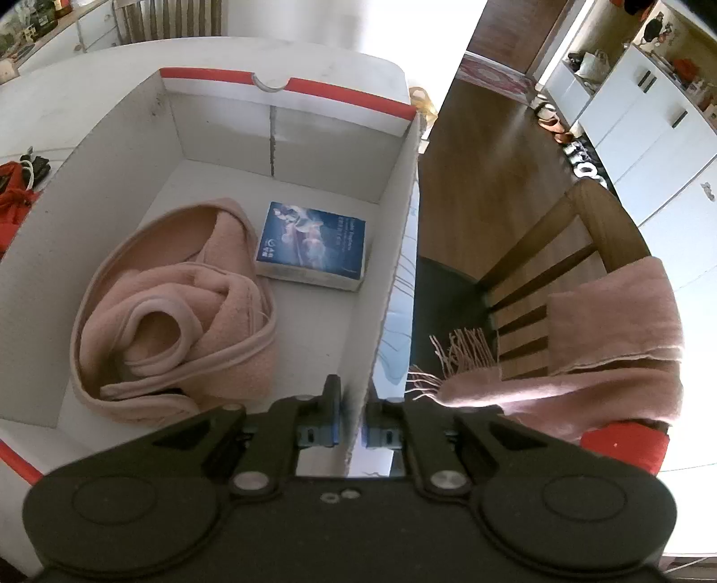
> Which side edge of the image, left or right, would the pink towel located at x=178, y=310 reach if pushed sideways along the longest route out?
Right.
> Suppose you trimmed away the left half of the picture. Would most of the pink towel located at x=178, y=310 remain?
No.
